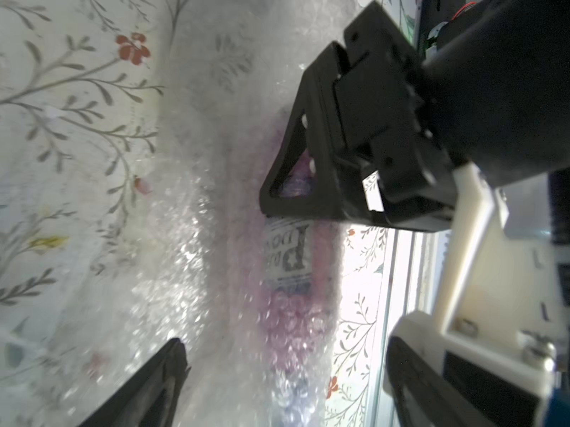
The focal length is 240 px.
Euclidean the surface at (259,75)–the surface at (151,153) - 9.7 centimeters
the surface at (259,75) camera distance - 18.5 centimeters
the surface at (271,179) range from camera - 13.8 centimeters
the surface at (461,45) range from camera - 7.7 centimeters
